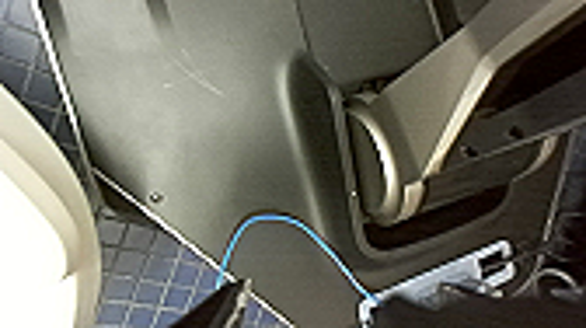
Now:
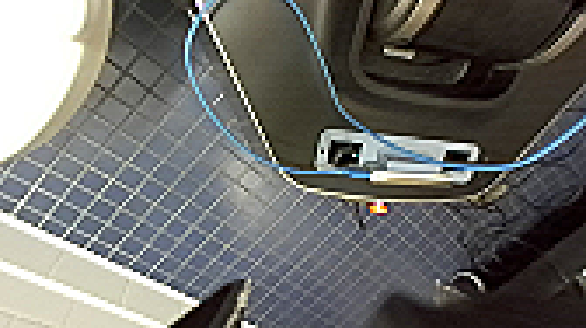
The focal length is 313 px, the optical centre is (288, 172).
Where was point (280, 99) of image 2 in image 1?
[308, 298]
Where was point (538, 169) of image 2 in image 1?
hidden
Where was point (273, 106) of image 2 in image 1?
[304, 307]
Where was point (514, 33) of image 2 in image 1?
[496, 176]
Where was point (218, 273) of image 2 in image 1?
out of view
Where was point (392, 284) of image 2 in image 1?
out of view
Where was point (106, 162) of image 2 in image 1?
out of view
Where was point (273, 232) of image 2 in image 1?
out of view
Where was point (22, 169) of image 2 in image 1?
out of view
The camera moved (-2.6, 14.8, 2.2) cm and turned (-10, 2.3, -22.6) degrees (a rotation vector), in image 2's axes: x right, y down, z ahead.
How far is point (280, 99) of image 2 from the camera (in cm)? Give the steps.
Same point in image 1: (308, 298)
Lens distortion: small
Corrected for the turn = (308, 298) rotated by (10, -2.3, 22.6) degrees = (258, 235)
Disparity in y = 235 - 99 = 136 px
Pixels from centre = 235 - 172 = 63 px
Depth = (focal length * move down - pixels from centre * move ahead) / disparity = (313 * 14.8 - 63 * 2.2) / 136 = (4632.4 - 138.6) / 136 = 4493.8 / 136 = 33.0 cm
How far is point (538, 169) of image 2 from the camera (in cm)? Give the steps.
Same point in image 1: hidden, so can't triangulate
Depth by eye ≈ 92.3 cm
